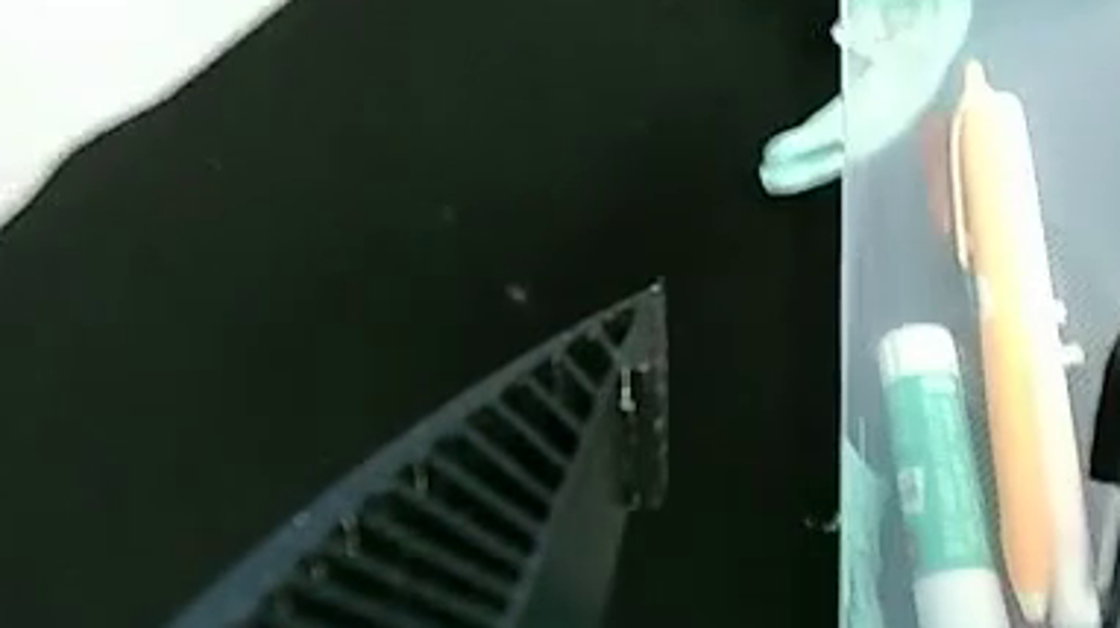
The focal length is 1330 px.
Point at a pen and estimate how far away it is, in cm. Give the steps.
Pixel: (1007, 315)
Edge pixels: (979, 358), (1063, 346)
Size in the image = sqrt((1063 - 979)^2 + (358 - 346)^2) = 85 px
Real size ≈ 2.0 cm
Depth = focal length * real size / size in the image = 1330 * 2.0 / 85 = 31.3 cm
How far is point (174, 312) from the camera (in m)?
0.410
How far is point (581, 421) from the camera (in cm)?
11.6
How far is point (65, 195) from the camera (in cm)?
45.0
